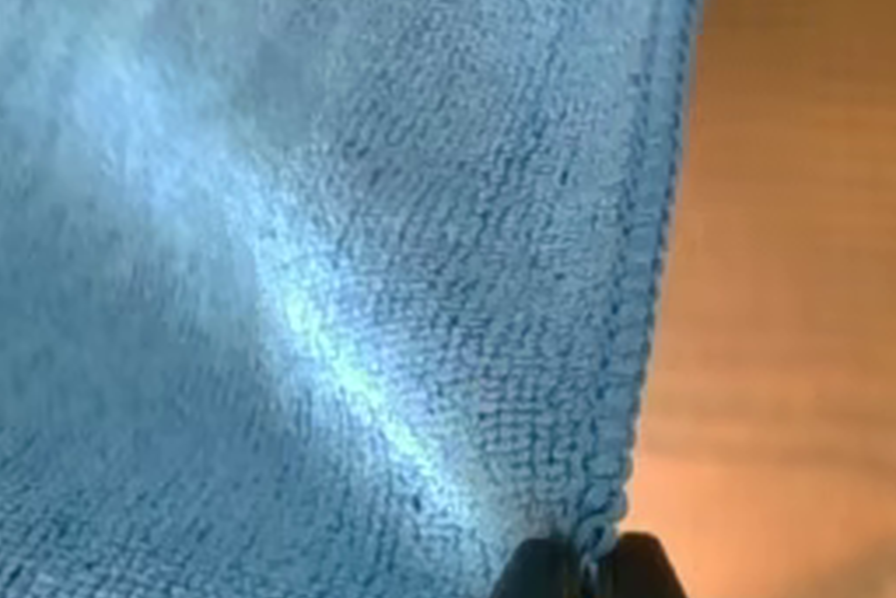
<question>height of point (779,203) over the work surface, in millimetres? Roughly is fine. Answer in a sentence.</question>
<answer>It's 0 mm up.</answer>
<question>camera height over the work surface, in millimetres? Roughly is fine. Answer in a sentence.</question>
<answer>The camera is at 236 mm.</answer>
